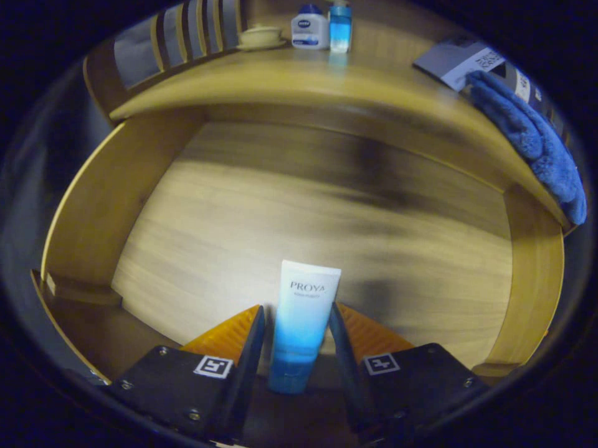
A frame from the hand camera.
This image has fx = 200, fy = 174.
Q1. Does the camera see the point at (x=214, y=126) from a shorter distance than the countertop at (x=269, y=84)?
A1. No.

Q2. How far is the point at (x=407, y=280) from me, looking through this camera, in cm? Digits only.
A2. 16.3

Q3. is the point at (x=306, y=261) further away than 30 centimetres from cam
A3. No.

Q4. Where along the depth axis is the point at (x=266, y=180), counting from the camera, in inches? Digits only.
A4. 8.3

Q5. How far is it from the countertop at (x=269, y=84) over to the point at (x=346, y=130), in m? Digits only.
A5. 0.159

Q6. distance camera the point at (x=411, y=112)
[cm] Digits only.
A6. 9.1

